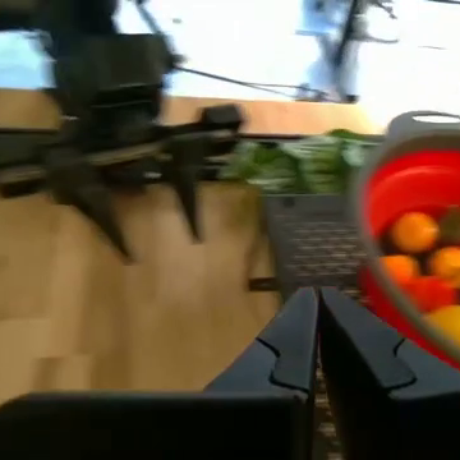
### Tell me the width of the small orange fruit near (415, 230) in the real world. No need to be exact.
3cm.

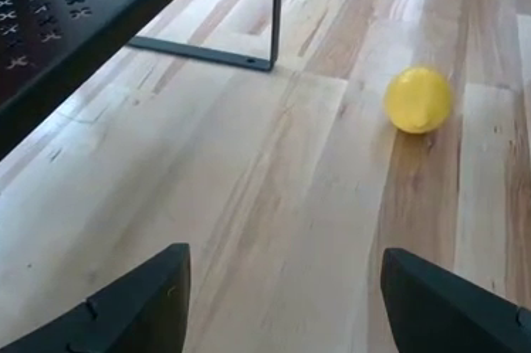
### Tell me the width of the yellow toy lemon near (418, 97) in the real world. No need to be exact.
4cm.

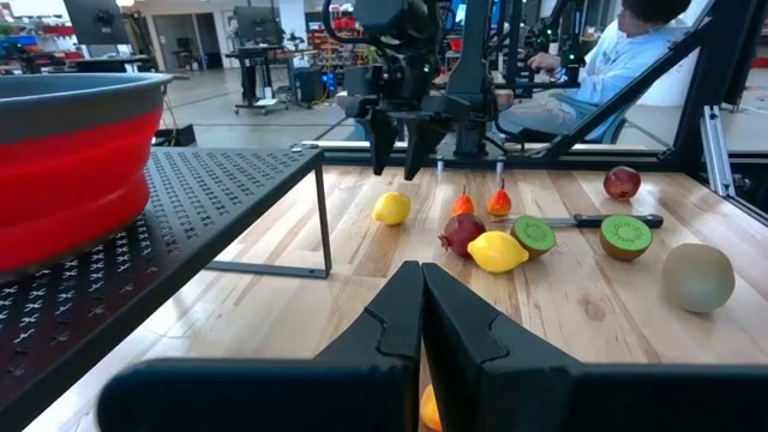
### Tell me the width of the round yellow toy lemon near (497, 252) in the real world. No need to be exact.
5cm.

